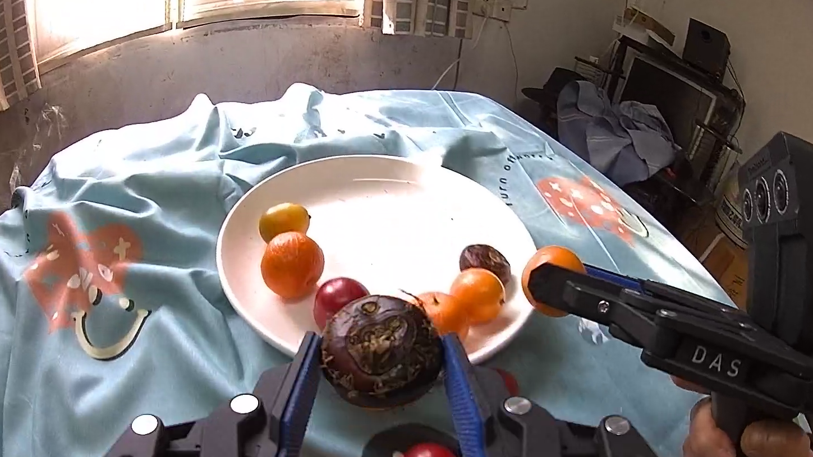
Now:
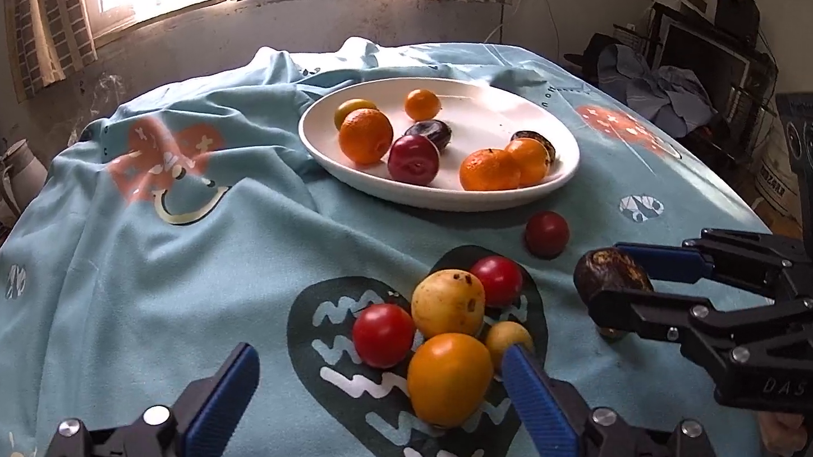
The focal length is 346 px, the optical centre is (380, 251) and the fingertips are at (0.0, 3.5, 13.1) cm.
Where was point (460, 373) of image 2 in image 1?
out of view
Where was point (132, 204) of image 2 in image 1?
[53, 332]
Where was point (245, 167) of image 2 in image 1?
[163, 290]
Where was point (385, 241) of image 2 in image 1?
[311, 421]
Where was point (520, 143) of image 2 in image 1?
[471, 277]
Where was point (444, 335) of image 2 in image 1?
out of view
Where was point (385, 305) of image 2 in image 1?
out of view
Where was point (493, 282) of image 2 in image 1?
out of view
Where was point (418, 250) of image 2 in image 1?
[346, 431]
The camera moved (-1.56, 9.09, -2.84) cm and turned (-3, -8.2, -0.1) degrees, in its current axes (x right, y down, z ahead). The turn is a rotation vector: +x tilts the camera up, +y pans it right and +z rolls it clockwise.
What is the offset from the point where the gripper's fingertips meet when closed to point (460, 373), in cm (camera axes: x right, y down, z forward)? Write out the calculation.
In image 1: out of view, so can't triangulate
Depth ≈ 13.1 cm
Right of the camera ≈ 3.2 cm
Down from the camera ≈ 4.9 cm
Offset = (right, down, depth) - fingertips = (3.2, 4.9, 13.1) - (0.0, 3.5, 13.1) = (3.2, 1.4, 0.0) cm
Between the fingers? maybe
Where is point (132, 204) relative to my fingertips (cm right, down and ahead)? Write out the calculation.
In image 1: (53, 332)
Lens distortion: too large to triangulate
Depth ≈ 22.7 cm
Right of the camera ≈ -20.2 cm
Down from the camera ≈ -3.8 cm
Offset = (right, down, depth) - fingertips = (-20.2, -3.8, 22.7) - (0.0, 3.5, 13.1) = (-20.2, -7.3, 9.6) cm
Between the fingers? no
